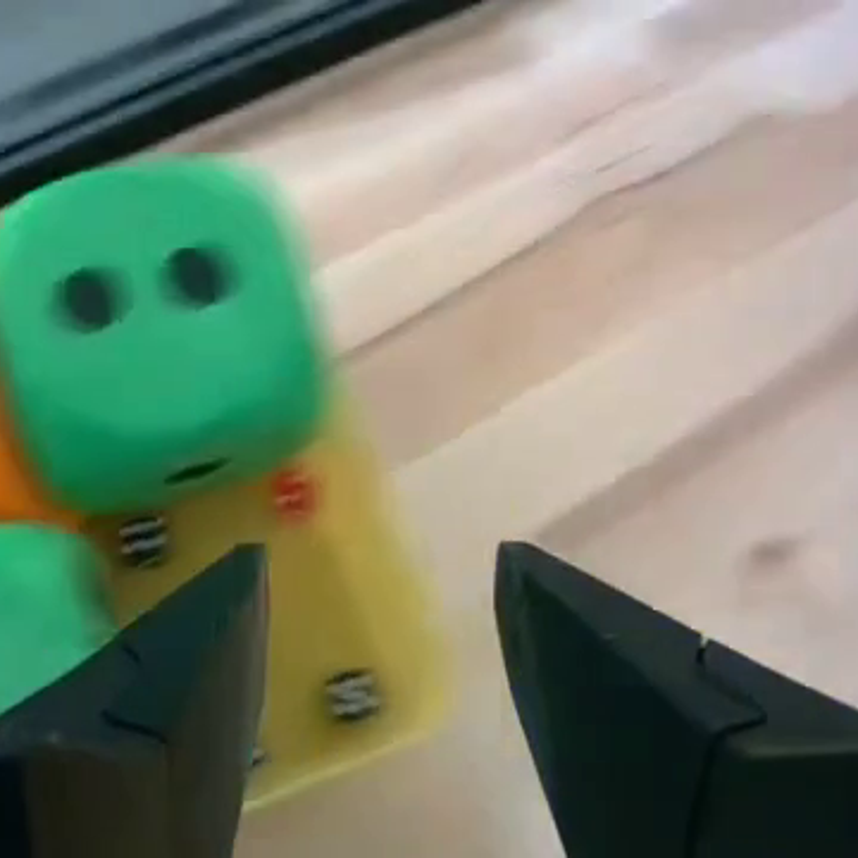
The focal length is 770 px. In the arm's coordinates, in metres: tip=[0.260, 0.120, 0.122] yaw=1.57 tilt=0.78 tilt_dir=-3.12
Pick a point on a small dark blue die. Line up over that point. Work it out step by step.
Small dark blue die: at (353, 701)
Going straight down, the gripper lands at: (362, 689)
Offset right in the image ≈ -0.002 m
Offset up in the image ≈ -0.004 m
Image right, in the arm's axes = (cos(yaw), sin(yaw)) = (cos(1.57), sin(1.57)) = (0.001, 1.000)
Image up, in the arm's axes = (-sin(yaw), cos(yaw)) = (-1.000, 0.001)
Move = offset right · image right + offset up · image up = -0.002 · (0.001, 1.000) + (-0.004) · (-1.000, 0.001) = (0.004, -0.002) m
New position = tip + move = (0.260, 0.120) + (0.004, -0.002) = (0.264, 0.118) m
Length of the move = √(0.004² + (-0.002)²) = 0.004 m
Lined up to begin with (within 0.02 m)? 0.004 < 0.02, so yes
